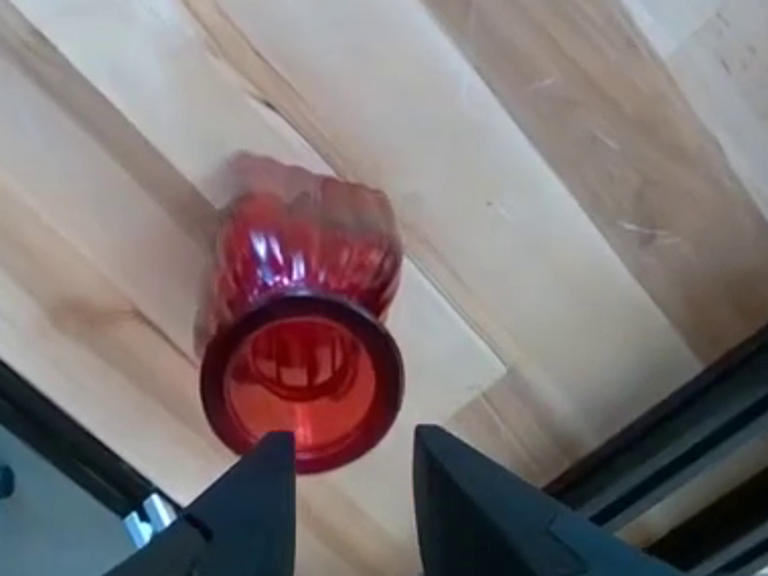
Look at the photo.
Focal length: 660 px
- How far does the red vase near (300,374) sit to either side of the jaws, in cm? Say it as you would aloud.
- left: one centimetre
- How far to go forward till I'm level with the red vase near (300,374), in cm? Say it as you would aloud.
- two centimetres
